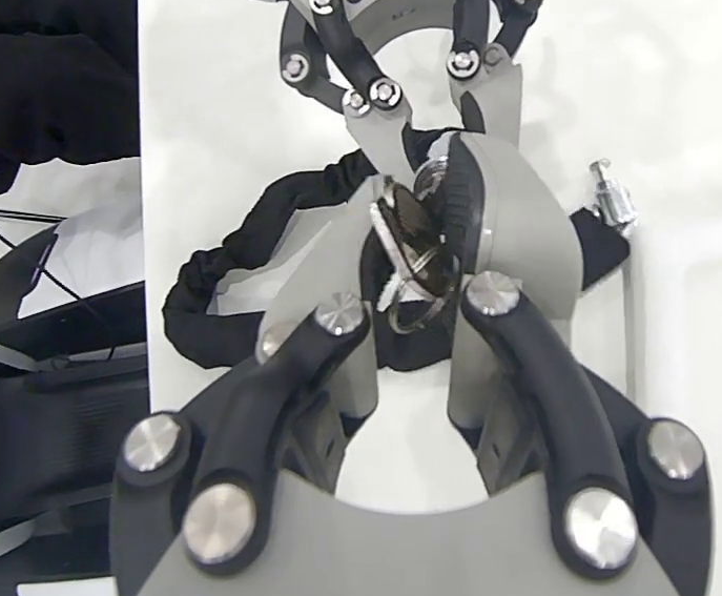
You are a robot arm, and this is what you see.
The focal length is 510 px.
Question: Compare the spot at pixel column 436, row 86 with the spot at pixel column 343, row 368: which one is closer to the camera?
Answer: The spot at pixel column 343, row 368.

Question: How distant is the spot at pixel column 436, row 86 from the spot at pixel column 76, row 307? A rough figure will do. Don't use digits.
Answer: Fifty-eight centimetres.

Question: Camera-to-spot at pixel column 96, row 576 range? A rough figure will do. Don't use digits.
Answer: Sixty centimetres.

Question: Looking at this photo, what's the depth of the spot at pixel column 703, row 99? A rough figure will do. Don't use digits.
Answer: Twenty-two centimetres.

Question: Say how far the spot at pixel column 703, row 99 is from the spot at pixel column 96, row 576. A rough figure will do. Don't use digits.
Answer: Sixty-nine centimetres.

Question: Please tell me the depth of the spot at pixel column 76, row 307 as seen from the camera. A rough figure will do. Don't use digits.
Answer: Sixty-eight centimetres.

